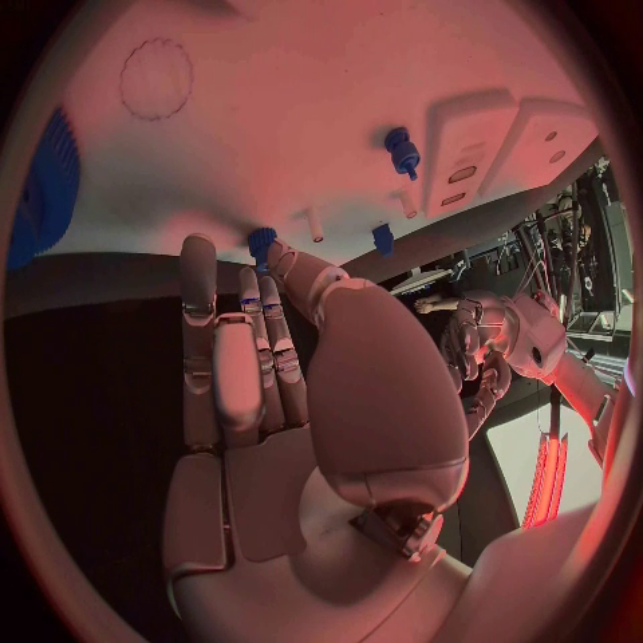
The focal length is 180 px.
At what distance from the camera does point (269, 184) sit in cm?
8.0

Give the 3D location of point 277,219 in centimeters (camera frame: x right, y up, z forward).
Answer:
(-2.5, 5.4, 11.0)

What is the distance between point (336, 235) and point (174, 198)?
5.29 inches

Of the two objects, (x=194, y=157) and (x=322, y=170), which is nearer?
(x=194, y=157)

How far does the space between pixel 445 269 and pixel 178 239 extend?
1.559 meters

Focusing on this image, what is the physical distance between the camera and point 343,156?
7.6 cm

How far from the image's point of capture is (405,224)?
0.584 ft

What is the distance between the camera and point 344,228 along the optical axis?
0.503ft

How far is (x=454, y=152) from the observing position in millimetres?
68

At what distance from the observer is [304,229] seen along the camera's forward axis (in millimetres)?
136

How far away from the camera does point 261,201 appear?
8.9 cm

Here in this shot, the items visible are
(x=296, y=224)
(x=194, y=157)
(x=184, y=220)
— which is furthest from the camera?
(x=296, y=224)

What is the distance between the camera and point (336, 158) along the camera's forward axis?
0.077 m

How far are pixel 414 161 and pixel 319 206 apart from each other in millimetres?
65

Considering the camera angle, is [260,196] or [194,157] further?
[260,196]

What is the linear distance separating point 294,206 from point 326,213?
0.029 m

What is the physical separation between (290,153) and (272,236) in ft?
0.171

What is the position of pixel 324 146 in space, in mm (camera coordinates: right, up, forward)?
(4, 64, 68)

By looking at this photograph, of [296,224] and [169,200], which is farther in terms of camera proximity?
[296,224]

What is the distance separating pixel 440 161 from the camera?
76 mm

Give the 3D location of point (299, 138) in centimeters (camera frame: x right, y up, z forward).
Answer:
(-0.7, 6.1, 6.1)

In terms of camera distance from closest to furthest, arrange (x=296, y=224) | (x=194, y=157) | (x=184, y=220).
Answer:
(x=194, y=157) → (x=184, y=220) → (x=296, y=224)
